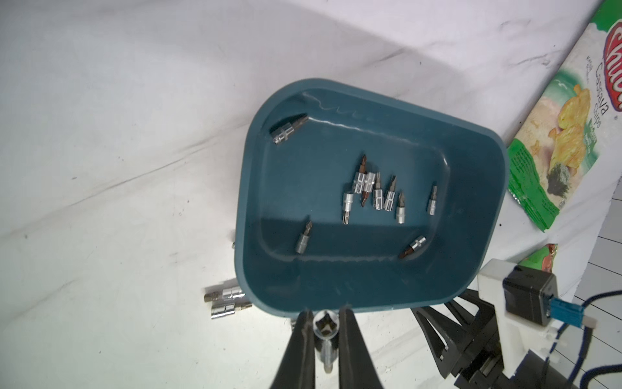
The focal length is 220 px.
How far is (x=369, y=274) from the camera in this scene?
0.806 feet

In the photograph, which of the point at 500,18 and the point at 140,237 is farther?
the point at 500,18

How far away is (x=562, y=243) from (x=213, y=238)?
591 millimetres

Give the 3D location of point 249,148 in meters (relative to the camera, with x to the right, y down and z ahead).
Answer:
(-0.042, -0.027, 0.139)

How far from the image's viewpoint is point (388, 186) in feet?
0.812

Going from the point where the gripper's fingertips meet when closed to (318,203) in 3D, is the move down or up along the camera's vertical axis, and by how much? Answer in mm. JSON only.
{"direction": "up", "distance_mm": 41}

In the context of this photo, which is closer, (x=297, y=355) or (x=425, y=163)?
(x=297, y=355)

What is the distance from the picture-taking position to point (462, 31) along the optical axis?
22.8 cm

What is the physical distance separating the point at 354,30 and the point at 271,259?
21.7 centimetres

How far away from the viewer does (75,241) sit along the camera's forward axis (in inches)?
6.71

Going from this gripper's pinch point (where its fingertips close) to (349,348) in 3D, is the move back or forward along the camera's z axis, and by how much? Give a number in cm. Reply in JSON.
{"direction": "back", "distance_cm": 2.5}

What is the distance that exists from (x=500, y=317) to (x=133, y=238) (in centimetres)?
33.2

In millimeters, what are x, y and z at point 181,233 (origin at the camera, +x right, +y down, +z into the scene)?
(-120, 33, 193)

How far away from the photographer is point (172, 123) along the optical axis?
0.171 m

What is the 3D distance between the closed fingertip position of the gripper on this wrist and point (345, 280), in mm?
138

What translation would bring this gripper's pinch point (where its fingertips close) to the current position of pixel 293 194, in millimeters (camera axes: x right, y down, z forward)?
(-22, -50, 120)

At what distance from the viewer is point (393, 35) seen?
20.7cm

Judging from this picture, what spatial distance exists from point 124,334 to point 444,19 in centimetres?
41.8

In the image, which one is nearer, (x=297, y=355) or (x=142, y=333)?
(x=297, y=355)

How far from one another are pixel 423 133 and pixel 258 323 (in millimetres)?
259

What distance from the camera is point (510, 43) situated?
25.2 centimetres

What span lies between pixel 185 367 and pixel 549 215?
537mm

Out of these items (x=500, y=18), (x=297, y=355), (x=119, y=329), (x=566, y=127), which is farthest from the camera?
(x=566, y=127)

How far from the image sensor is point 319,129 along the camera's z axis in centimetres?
20.7

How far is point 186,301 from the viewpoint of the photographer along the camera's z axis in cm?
21.0

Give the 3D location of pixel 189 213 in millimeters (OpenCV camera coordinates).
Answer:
(-112, 16, 191)

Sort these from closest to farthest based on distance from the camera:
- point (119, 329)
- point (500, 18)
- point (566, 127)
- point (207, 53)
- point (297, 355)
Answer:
point (297, 355) → point (207, 53) → point (119, 329) → point (500, 18) → point (566, 127)
